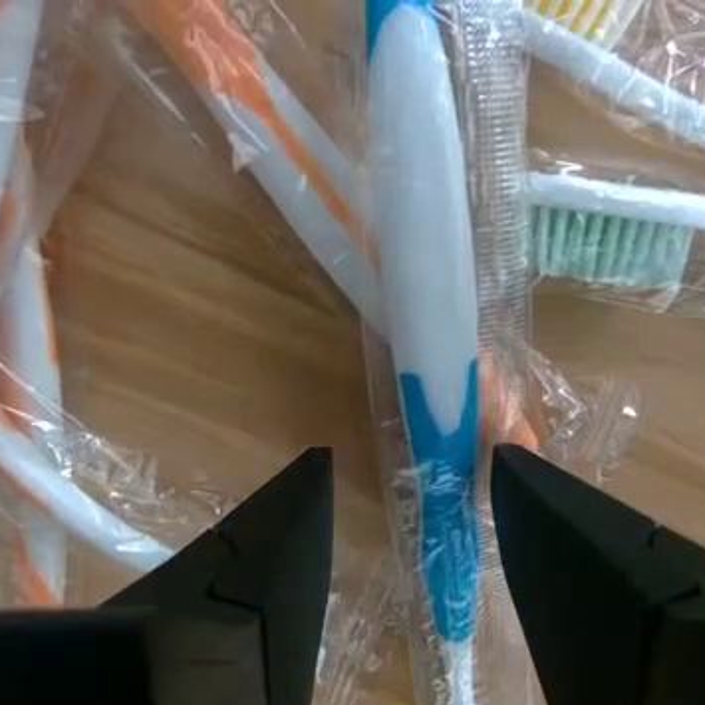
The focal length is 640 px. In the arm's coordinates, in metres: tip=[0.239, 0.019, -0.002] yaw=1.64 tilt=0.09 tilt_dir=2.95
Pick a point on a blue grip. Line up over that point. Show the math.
Blue grip: at (422, 340)
Spot straight below the gripper: (423, 465)
Offset right in the picture: about -0.001 m
Offset up in the picture: about 0.022 m
Picture right, in the arm's axes = (cos(yaw), sin(yaw)) = (cos(1.64), sin(1.64)) = (-0.069, 0.998)
Picture up, in the arm's axes = (-sin(yaw), cos(yaw)) = (-0.998, -0.069)
Move = offset right * picture right + offset up * picture up = -0.001 * (-0.069, 0.998) + 0.022 * (-0.998, -0.069) = (-0.022, -0.003) m
Target = tip + move = (0.239, 0.019) + (-0.022, -0.003) = (0.217, 0.016) m
Distance to move = sqrt((-0.022)^2 + (-0.003)^2) = 0.022 m
Lined up before the move (within 0.02 m)? 0.022 >= 0.02, so no
